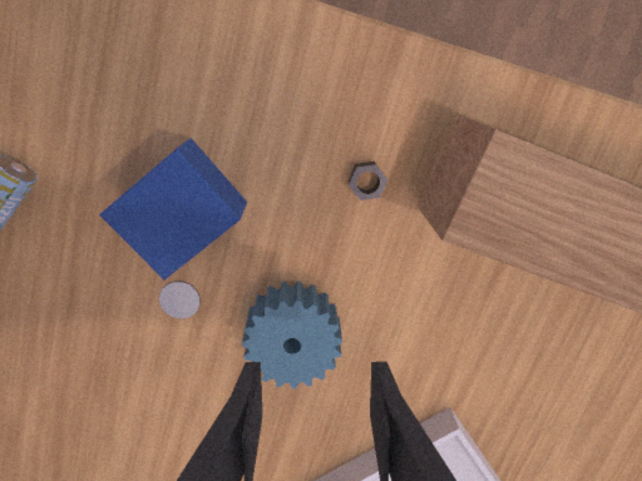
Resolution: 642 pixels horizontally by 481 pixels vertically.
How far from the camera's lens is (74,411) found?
29.6cm

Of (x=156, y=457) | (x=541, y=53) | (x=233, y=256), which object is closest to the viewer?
(x=233, y=256)

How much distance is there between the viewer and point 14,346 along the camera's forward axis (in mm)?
281

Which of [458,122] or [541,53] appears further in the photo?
[541,53]

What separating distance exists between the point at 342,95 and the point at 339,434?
0.616ft

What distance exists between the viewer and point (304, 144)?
0.250m

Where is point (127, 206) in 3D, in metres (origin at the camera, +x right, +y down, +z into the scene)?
(-0.082, -0.015, 0.226)

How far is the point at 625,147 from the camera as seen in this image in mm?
255

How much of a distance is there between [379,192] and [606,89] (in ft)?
2.897

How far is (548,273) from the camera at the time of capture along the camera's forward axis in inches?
8.67

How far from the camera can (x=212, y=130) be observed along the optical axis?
0.247m

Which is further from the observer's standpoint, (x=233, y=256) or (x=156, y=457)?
(x=156, y=457)

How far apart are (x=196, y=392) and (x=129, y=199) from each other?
12.3 centimetres

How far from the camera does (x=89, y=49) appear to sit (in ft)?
0.768

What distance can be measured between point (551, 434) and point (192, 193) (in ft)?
0.804

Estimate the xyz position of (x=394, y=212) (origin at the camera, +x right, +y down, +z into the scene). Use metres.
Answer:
(0.036, -0.014, 0.263)

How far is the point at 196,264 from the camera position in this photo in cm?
26.9
